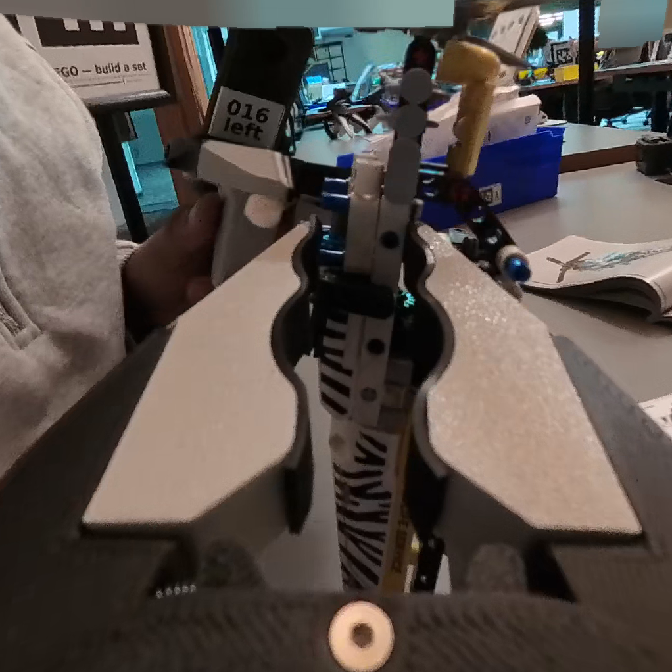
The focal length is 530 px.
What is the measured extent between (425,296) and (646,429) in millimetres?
43

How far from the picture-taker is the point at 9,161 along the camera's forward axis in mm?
235

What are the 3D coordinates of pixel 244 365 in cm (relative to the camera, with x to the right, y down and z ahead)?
(-1.4, 0.4, 8.8)

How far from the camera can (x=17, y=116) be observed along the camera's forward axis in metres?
0.247

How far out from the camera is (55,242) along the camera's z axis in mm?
255

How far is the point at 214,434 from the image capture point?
0.078 meters

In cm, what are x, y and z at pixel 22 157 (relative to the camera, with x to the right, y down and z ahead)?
(-14.4, -8.6, 24.4)

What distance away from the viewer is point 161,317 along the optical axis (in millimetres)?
318

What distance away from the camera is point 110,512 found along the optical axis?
0.070 meters

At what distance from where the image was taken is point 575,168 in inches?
36.03

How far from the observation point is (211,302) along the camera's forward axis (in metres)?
0.102

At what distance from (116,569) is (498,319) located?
69 mm

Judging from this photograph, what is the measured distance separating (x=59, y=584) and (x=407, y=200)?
98mm

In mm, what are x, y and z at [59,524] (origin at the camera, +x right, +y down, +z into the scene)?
(-33, 21, 69)

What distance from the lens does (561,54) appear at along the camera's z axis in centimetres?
451.8
